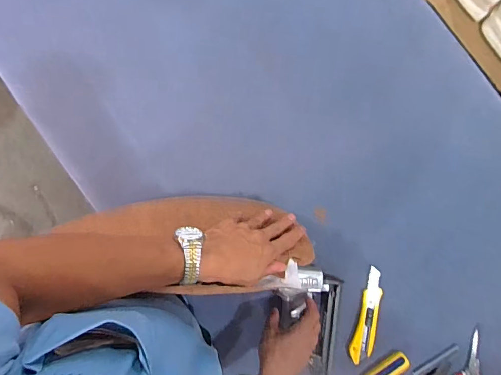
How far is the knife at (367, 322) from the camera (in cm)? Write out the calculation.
Edges: (380, 272), (355, 366)
Physical span across the view ≈ 17.6 cm
Span in the image = √((380 - 355)² + (366 - 272)²) = 97 px
Focal length ≈ 360 px
Depth = focal length × physical span / span in the image = 360 × 17.6 / 97 = 65.3 cm
